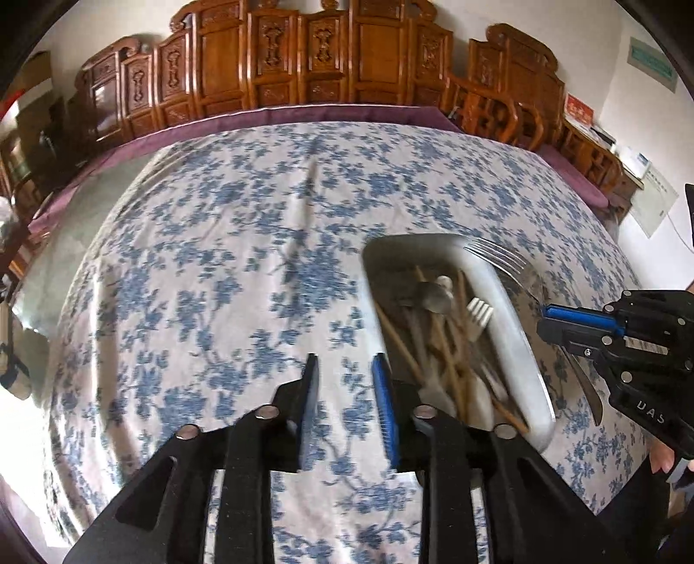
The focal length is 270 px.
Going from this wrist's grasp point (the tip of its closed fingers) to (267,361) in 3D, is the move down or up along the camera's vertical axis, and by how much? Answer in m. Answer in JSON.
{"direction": "down", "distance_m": 0.021}

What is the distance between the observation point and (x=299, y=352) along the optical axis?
22.2 centimetres

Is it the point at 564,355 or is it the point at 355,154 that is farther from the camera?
the point at 355,154

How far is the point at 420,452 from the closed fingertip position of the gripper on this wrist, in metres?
0.07

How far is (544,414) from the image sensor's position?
14.9 cm

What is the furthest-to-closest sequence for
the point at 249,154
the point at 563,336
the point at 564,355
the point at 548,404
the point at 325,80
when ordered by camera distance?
1. the point at 325,80
2. the point at 249,154
3. the point at 564,355
4. the point at 548,404
5. the point at 563,336

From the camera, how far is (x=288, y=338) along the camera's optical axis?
22.9 cm

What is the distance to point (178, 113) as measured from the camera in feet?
2.78

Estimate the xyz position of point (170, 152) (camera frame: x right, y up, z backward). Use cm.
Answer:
(-39.9, 32.4, -44.1)

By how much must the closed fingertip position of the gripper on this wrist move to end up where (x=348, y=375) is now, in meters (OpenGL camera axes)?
(0.002, -0.031, -0.082)

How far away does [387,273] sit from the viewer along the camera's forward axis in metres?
0.26

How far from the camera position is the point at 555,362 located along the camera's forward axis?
8.75 inches

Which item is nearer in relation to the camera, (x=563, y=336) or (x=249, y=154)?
(x=563, y=336)

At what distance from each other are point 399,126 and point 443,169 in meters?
0.21

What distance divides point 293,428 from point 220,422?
0.15m

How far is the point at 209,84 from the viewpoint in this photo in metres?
0.79

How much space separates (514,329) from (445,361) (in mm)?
66

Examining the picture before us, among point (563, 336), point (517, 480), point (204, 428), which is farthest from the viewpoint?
point (204, 428)

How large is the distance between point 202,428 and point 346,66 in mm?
1288

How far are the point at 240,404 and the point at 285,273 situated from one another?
0.447 ft

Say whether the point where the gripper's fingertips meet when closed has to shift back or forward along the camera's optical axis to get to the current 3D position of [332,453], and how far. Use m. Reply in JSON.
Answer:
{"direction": "forward", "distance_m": 0.046}

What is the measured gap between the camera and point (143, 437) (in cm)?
16.0

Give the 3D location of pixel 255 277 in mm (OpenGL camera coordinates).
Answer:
(-93, 18, -263)

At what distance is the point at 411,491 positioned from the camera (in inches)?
6.28

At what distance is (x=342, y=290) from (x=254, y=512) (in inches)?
8.87

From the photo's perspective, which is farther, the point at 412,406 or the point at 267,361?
the point at 267,361

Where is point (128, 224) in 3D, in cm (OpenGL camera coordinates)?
(-34.9, 11.4, -31.0)
